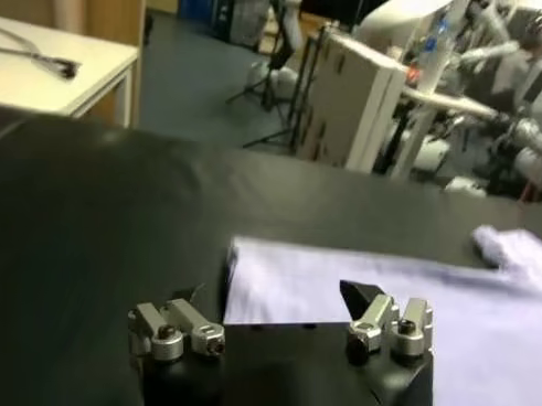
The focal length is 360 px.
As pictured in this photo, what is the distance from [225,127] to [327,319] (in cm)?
262.7

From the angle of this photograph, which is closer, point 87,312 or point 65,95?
point 87,312

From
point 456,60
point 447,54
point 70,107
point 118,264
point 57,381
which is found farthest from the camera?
point 456,60

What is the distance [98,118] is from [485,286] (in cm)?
225.1

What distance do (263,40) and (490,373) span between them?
5.788 meters

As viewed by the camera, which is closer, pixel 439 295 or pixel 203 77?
pixel 439 295

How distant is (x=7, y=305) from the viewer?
267 mm

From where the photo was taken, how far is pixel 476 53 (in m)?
2.460

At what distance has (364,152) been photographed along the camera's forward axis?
1375mm

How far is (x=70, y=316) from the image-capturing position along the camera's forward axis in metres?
0.272

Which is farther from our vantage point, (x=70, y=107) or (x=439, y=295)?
(x=70, y=107)

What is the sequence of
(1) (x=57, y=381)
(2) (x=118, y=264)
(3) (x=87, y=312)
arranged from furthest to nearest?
(2) (x=118, y=264)
(3) (x=87, y=312)
(1) (x=57, y=381)

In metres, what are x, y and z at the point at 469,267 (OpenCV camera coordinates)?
(0.253, 0.082, 0.467)

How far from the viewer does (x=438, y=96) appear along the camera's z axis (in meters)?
1.419

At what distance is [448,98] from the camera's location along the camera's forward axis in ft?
4.739

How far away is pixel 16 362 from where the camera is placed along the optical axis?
234mm

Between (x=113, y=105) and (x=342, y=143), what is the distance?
1.400 m

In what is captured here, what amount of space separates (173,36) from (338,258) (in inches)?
222.68

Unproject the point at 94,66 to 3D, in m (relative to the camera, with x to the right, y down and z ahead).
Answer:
(-0.399, -0.307, 0.804)

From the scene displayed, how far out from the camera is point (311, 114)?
1.884 metres

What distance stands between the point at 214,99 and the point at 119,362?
325.2 centimetres

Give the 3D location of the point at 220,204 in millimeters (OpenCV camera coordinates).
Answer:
(-63, 2, 449)

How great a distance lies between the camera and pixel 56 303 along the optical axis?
0.912 ft
